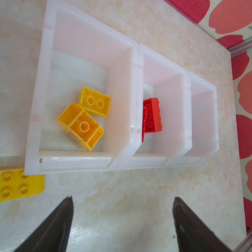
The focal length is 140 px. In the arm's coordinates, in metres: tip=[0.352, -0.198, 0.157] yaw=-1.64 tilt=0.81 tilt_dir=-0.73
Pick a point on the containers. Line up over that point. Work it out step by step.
Containers: at (81, 168)
Going straight down, the gripper lands at: (69, 171)
Error right in the image ~ 0.007 m
Error up in the image ~ 0.009 m
Image right, in the arm's axes = (cos(yaw), sin(yaw)) = (cos(-1.64), sin(-1.64)) = (-0.069, -0.998)
Image up, in the arm's axes = (-sin(yaw), cos(yaw)) = (0.998, -0.069)
Move = error right * image right + error up * image up = 0.007 * (-0.069, -0.998) + 0.009 * (0.998, -0.069) = (0.008, -0.008) m
Target = tip + move = (0.352, -0.198) + (0.008, -0.008) = (0.360, -0.206) m
Length of the move = sqrt(0.008**2 + (-0.008)**2) = 0.011 m
Lined up already (within 0.02 m)? 0.011 < 0.02, so yes
